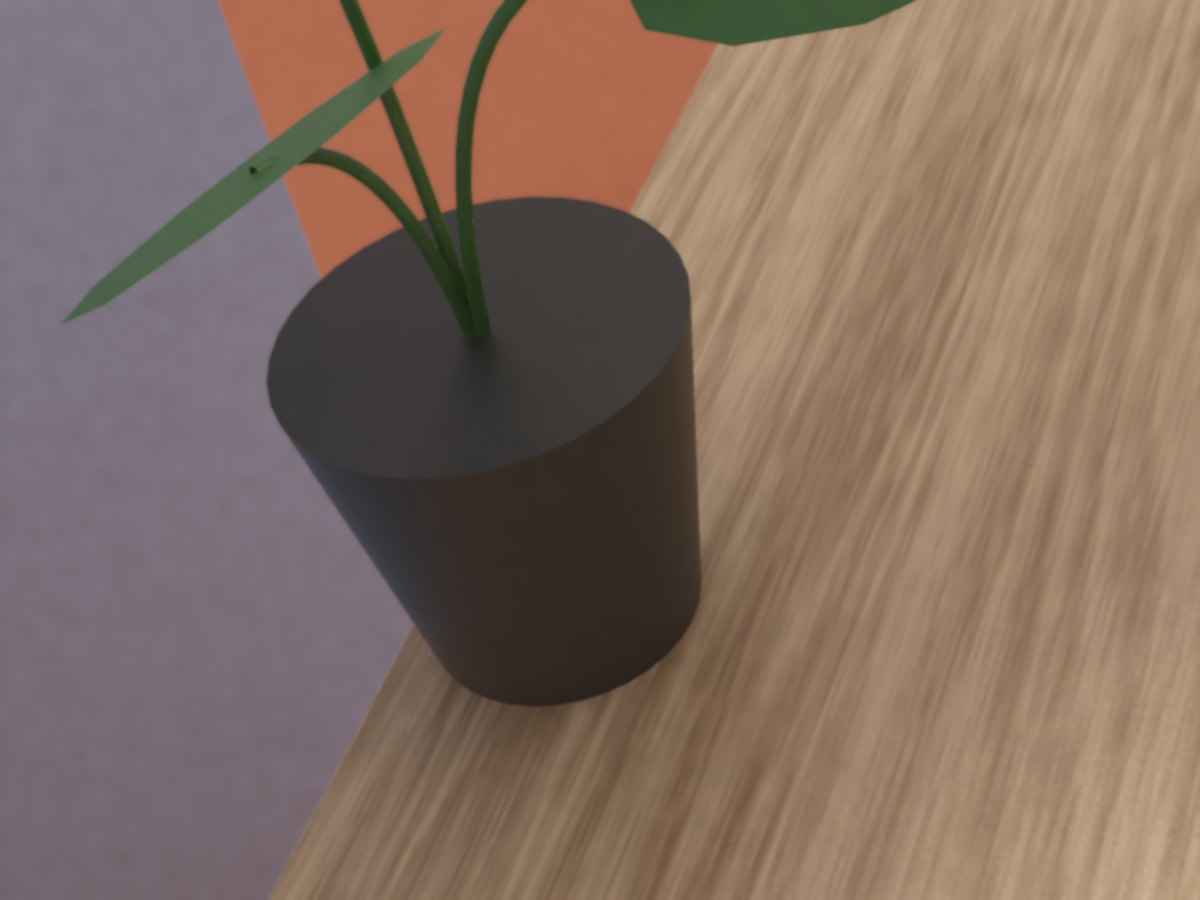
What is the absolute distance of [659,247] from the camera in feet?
2.049

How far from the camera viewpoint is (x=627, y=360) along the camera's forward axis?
0.594 metres

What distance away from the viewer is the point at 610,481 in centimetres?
59.4

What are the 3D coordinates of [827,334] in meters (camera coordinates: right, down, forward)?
(0.068, -0.034, 0.740)

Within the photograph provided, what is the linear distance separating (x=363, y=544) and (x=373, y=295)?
64 mm

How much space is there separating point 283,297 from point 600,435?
0.532 metres

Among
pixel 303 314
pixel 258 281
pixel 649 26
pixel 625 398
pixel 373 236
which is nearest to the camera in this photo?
pixel 649 26

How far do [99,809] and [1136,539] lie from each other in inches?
19.43

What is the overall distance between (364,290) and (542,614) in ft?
0.316

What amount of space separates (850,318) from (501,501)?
194 millimetres

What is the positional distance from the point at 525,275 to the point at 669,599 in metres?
0.092

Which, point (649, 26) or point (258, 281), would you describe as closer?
point (649, 26)

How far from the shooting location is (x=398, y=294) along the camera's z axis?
2.081 feet

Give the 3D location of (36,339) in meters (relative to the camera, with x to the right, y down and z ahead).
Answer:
(-0.210, -0.041, 0.927)

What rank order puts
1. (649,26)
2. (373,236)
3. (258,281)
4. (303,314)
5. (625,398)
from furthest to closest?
(373,236)
(258,281)
(303,314)
(625,398)
(649,26)

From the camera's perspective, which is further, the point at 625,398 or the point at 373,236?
the point at 373,236

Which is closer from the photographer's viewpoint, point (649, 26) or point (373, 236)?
point (649, 26)

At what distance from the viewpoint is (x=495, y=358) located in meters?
0.606

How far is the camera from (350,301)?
0.637 meters

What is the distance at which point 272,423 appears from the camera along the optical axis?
3.575 feet

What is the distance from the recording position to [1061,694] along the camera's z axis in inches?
24.23

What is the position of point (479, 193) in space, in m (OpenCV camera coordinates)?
(-0.106, -0.225, 2.182)

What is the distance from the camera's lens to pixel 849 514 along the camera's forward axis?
68.0cm
